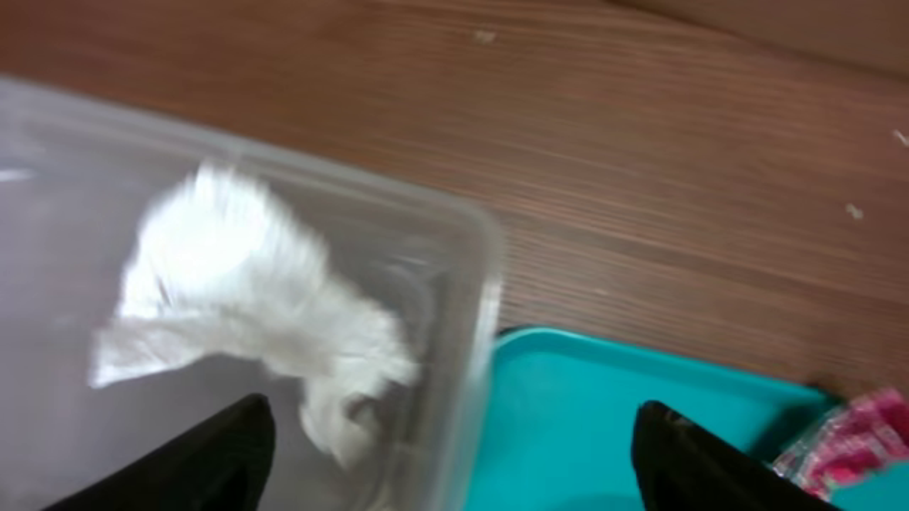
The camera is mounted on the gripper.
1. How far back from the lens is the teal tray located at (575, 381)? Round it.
Around 28 cm.
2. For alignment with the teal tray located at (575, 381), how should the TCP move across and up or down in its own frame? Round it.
7 cm to the right and 12 cm down.
